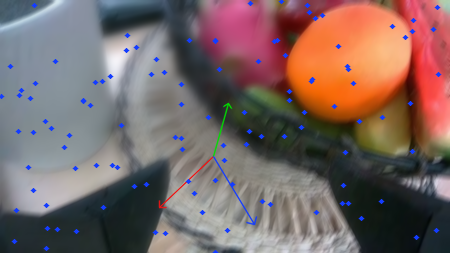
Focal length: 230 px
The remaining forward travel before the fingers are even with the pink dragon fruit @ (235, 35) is 94 mm.
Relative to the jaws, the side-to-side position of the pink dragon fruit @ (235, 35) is 4 mm to the left.
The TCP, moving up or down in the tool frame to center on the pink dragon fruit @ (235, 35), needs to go 63 mm up.
